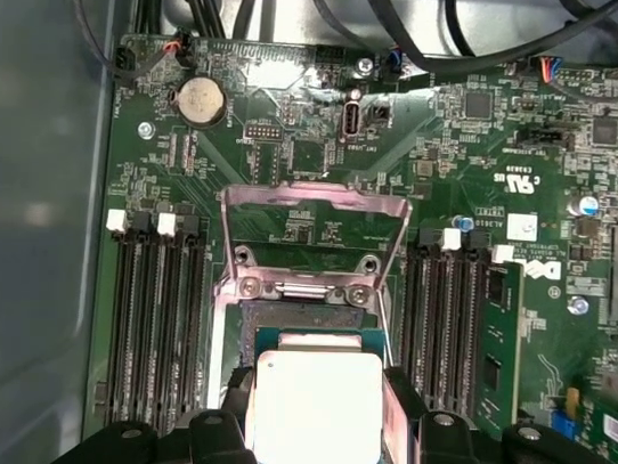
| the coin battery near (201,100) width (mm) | 22 |
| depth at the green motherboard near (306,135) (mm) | 201 |
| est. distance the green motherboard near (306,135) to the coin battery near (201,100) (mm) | 48 |
